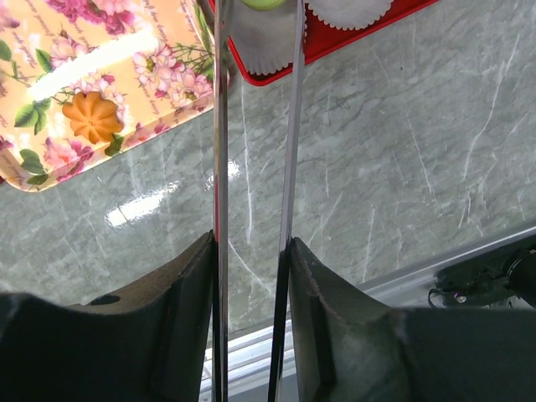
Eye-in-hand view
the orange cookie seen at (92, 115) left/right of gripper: Left.
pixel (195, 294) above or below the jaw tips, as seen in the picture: Below.
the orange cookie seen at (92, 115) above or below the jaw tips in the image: Above.
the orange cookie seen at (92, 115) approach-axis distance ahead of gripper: 5.4 inches.
